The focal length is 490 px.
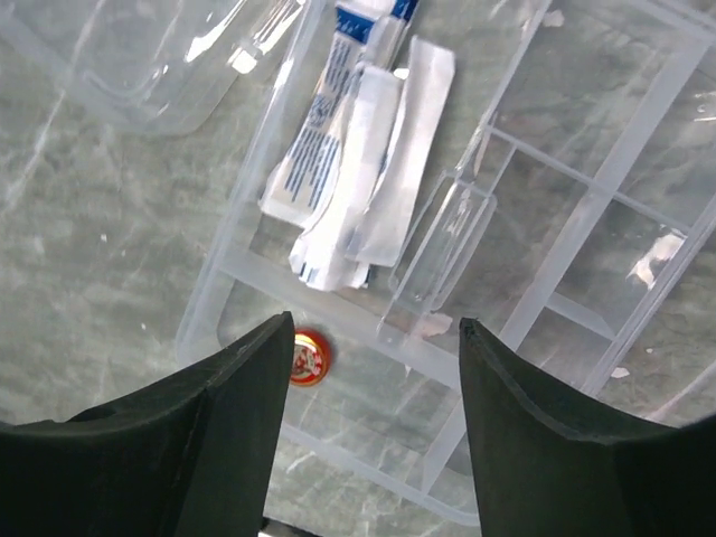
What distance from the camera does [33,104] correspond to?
0.218 meters

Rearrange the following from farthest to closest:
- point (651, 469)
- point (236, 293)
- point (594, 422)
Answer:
point (236, 293) → point (594, 422) → point (651, 469)

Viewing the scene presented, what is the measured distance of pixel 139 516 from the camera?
0.064 metres

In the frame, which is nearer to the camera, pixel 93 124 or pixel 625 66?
pixel 625 66

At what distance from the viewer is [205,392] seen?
0.290 feet

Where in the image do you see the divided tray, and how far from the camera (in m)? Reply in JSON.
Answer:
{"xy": [625, 168], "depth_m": 0.177}

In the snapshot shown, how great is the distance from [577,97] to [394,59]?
70 mm

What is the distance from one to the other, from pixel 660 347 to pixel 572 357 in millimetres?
35

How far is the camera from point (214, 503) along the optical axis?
0.087 meters

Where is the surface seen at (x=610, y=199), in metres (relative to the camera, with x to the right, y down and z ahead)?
(0.098, -0.027, 0.181)

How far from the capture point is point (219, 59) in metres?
0.197

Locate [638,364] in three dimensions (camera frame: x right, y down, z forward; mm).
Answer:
(117, 40, 195)

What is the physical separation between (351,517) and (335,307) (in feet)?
0.362

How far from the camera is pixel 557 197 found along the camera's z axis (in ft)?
0.606

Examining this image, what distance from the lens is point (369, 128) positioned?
172mm

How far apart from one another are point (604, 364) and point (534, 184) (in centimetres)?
8.2

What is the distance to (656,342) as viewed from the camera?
0.191 metres

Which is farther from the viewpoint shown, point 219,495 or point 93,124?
point 93,124
